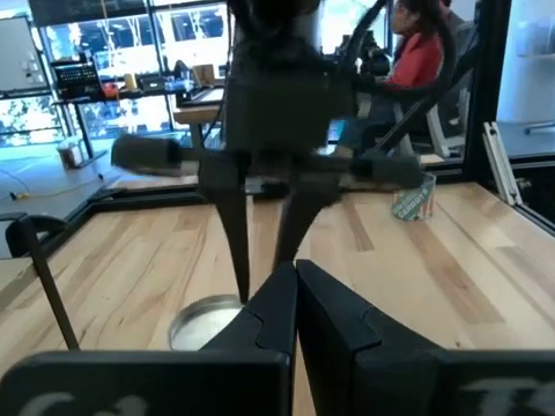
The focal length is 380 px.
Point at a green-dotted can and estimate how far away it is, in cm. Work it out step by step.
Position in the image: (412, 201)
Endpoints: (393, 194), (432, 198)
Apparent size = sqrt((432 - 393)^2 + (198 - 194)^2) = 39 px
Real size: about 5.6 cm
Depth = focal length * real size / apparent size = 380 * 5.6 / 39 = 54.6 cm
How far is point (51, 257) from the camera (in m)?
0.582
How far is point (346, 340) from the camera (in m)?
0.063
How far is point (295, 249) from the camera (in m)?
0.239
